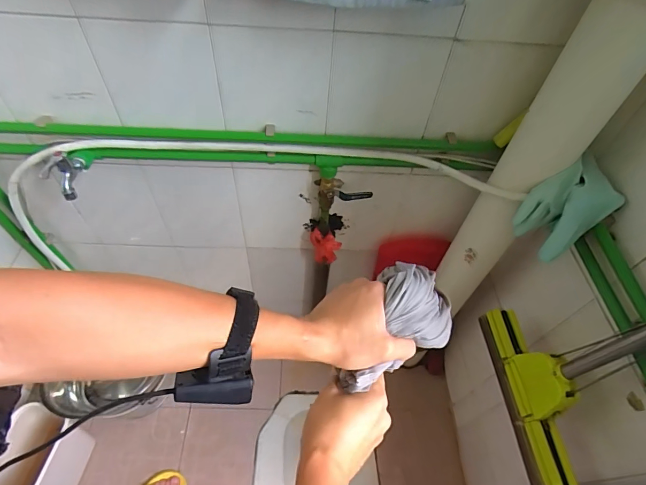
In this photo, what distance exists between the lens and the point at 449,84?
68.3cm

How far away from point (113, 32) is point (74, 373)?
55.8 centimetres

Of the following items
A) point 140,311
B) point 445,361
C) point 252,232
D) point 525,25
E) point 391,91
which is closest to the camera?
point 140,311

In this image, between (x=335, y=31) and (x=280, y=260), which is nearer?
(x=335, y=31)

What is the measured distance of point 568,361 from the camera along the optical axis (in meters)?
0.65

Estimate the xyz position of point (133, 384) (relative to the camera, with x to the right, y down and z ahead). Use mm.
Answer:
(-539, 402, 1079)

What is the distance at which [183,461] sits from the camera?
3.934 ft

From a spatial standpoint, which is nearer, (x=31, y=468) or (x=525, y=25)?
(x=525, y=25)

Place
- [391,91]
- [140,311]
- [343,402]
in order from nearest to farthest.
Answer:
[140,311] < [343,402] < [391,91]

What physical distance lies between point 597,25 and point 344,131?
426 mm

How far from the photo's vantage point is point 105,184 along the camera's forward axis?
86.2 centimetres

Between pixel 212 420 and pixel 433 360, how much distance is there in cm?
81.9

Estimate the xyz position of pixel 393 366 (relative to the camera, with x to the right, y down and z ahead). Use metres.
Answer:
(0.074, 0.129, 0.396)

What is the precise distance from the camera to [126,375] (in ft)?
0.94

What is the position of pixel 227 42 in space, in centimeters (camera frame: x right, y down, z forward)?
(-15.6, -32.5, 61.9)

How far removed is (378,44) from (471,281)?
0.61 meters

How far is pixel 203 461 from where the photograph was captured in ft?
3.94

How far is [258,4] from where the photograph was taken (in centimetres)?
54.1

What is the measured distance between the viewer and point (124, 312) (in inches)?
10.45

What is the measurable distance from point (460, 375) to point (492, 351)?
548 mm

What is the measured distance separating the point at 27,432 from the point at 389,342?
121.6cm

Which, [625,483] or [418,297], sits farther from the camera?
[625,483]

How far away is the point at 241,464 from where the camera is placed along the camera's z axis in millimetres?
1180
